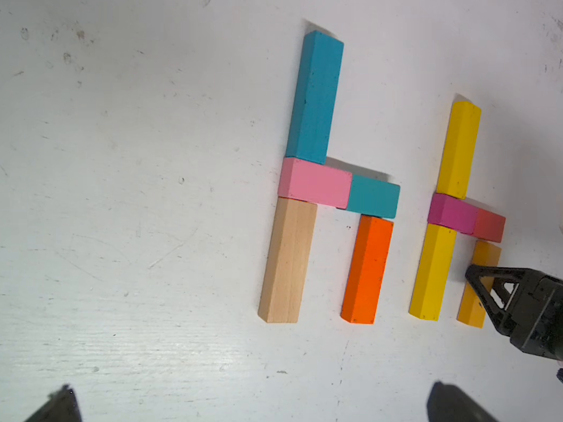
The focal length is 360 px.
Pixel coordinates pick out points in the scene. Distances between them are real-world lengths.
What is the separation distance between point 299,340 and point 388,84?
22.5cm

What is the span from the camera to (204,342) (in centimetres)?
25.9

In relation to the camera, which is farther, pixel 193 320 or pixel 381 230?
pixel 381 230

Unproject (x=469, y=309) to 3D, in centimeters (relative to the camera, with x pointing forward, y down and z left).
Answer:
(42.6, 10.5, -21.4)

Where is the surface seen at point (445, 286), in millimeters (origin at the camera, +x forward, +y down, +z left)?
(384, 73, -169)

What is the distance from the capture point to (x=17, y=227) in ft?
0.621

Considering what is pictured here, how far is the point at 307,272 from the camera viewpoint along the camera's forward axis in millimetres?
302

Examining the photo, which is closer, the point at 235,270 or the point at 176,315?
the point at 176,315

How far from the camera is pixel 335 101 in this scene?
0.974ft

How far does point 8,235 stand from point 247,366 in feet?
0.604

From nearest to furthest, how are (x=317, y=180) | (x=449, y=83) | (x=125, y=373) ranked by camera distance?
1. (x=125, y=373)
2. (x=317, y=180)
3. (x=449, y=83)

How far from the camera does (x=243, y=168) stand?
0.259 m

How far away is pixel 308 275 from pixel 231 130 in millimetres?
130

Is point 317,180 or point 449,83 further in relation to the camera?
point 449,83

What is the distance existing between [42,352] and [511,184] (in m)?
0.505

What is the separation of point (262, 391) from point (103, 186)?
0.636ft

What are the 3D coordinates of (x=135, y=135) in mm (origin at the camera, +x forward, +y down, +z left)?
(216, -44, 91)

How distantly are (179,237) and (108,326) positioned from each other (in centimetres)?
6.8

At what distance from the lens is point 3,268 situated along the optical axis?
18.8cm

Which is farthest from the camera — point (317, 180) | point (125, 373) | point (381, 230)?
point (381, 230)

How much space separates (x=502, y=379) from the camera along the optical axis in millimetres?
501

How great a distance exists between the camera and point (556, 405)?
1.991 ft

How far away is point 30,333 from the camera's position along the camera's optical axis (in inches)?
7.84
